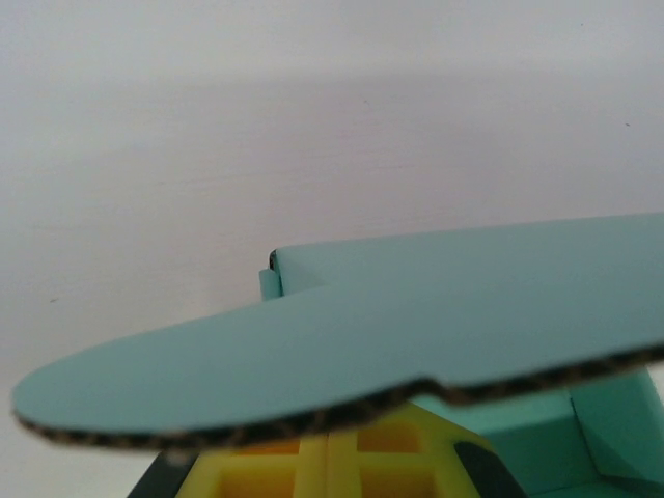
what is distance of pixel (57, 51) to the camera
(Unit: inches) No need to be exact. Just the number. 8
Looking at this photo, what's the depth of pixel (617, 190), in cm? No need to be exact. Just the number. 24
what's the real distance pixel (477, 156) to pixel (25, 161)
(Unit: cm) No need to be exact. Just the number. 23
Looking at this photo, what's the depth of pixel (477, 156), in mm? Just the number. 234
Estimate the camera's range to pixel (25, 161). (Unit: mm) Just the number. 190
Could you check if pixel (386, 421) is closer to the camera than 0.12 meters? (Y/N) Y
